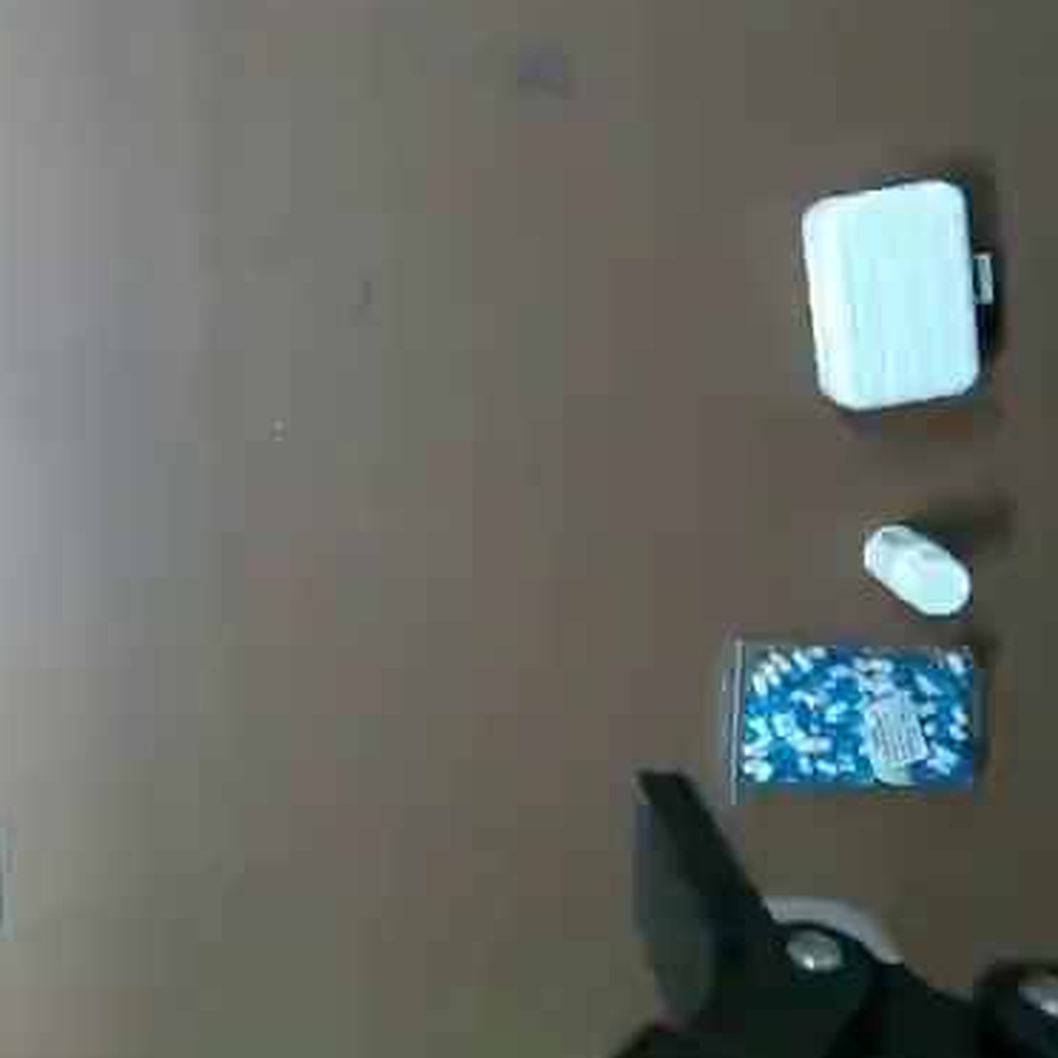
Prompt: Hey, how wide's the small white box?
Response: I'd put it at 7.7 cm.

